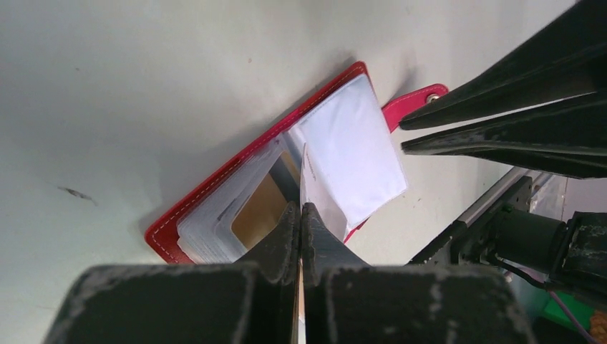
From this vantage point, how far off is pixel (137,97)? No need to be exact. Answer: 5 inches
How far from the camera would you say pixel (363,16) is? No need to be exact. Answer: 8 inches
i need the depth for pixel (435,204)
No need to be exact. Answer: 12 inches
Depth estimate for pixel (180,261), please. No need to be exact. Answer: 6 inches
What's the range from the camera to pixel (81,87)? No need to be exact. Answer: 5 inches
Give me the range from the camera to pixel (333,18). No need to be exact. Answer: 7 inches
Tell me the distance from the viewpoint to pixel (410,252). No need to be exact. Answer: 11 inches
